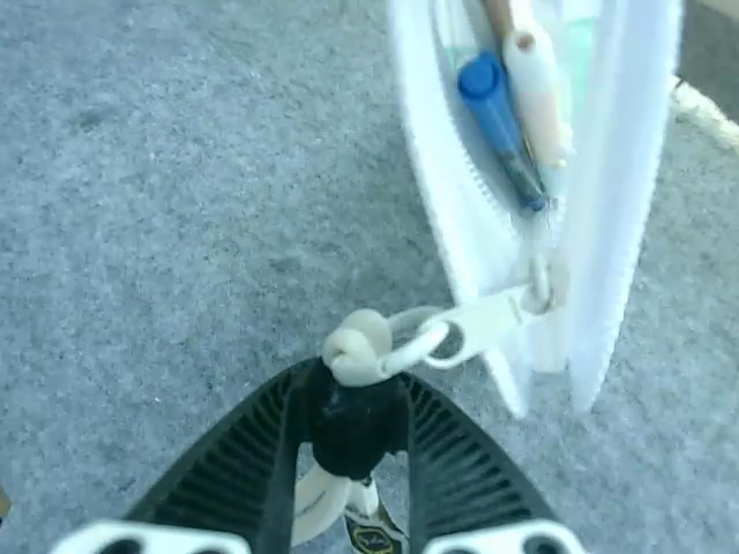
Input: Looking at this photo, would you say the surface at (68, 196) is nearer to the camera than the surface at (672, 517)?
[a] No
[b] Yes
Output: a
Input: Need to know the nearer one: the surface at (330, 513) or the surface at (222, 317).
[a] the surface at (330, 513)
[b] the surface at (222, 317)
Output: a
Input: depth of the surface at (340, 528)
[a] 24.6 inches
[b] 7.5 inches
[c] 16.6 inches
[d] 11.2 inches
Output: b
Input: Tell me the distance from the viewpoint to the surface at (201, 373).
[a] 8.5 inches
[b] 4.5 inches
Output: a
